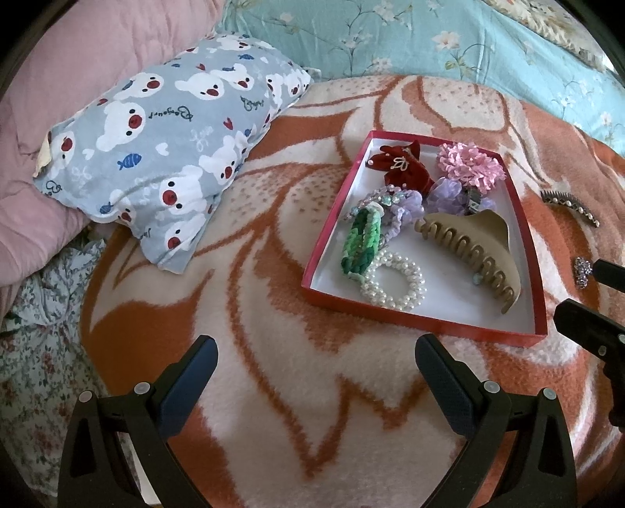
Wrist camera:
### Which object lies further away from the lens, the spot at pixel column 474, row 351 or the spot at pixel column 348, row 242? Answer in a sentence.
Out of the spot at pixel column 474, row 351 and the spot at pixel column 348, row 242, the one further from the camera is the spot at pixel column 348, row 242.

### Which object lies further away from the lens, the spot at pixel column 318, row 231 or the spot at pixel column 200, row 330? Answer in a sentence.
Out of the spot at pixel column 318, row 231 and the spot at pixel column 200, row 330, the one further from the camera is the spot at pixel column 318, row 231.

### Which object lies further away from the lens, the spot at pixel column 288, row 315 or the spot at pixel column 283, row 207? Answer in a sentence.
Out of the spot at pixel column 288, row 315 and the spot at pixel column 283, row 207, the one further from the camera is the spot at pixel column 283, row 207.

